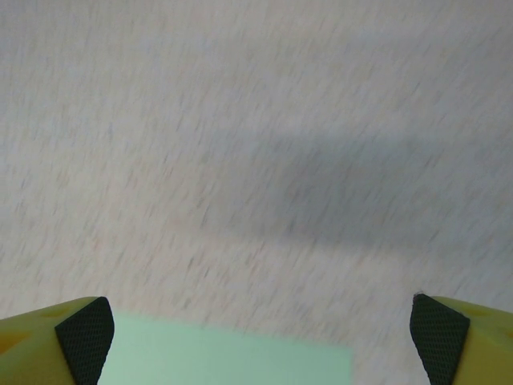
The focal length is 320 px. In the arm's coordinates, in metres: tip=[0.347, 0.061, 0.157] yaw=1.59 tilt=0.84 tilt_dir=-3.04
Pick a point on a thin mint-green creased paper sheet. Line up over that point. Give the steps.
Thin mint-green creased paper sheet: at (154, 352)
Going straight down, the gripper lands at: (281, 315)
Offset right in the picture ≈ -0.097 m
Offset up in the picture ≈ -0.025 m
Picture right, in the arm's axes = (cos(yaw), sin(yaw)) = (cos(1.59), sin(1.59)) = (-0.019, 1.000)
Picture up, in the arm's axes = (-sin(yaw), cos(yaw)) = (-1.000, -0.019)
Move = offset right × picture right + offset up × picture up = -0.097 × (-0.019, 1.000) + (-0.025) × (-1.000, -0.019) = (0.027, -0.097) m
New position = tip + move = (0.347, 0.061) + (0.027, -0.097) = (0.374, -0.036) m
Distance to move = √(0.027² + (-0.097)²) = 0.101 m
Lined up to begin with (within 0.02 m)? 0.101 ≥ 0.02, so no
